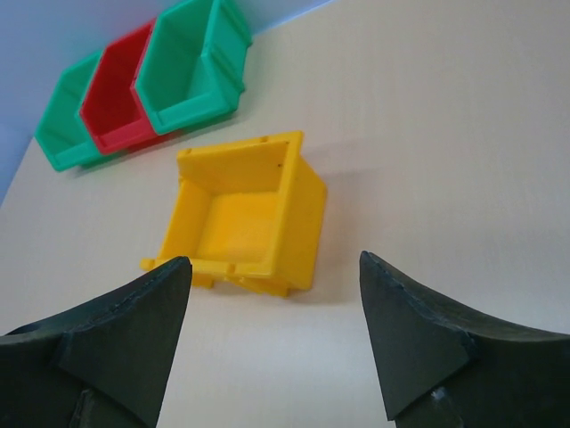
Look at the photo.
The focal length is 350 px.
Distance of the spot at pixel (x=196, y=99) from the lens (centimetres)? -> I'd estimate 43.5 centimetres.
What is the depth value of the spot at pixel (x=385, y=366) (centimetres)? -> I'd say 11.4 centimetres.
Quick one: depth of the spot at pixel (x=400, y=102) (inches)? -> Approximately 13.3 inches.
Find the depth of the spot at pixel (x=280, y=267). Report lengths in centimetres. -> 25.7 centimetres, roughly.
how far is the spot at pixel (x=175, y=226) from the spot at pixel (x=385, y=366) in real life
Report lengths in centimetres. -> roughly 28.8 centimetres
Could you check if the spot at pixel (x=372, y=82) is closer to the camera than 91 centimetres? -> yes
